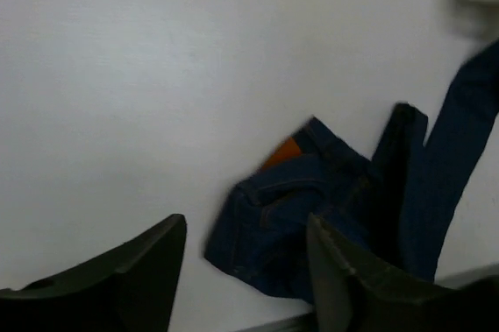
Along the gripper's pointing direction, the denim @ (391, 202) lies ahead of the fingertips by 0.223 meters.
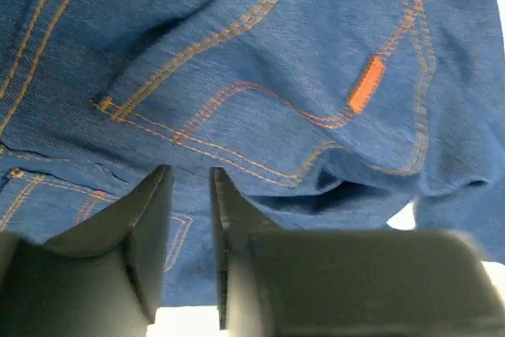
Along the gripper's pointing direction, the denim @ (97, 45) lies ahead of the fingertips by 0.037 meters.
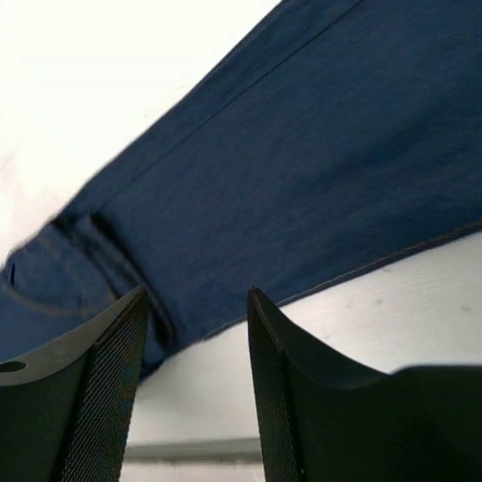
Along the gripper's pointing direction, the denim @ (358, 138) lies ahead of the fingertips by 0.120 meters.
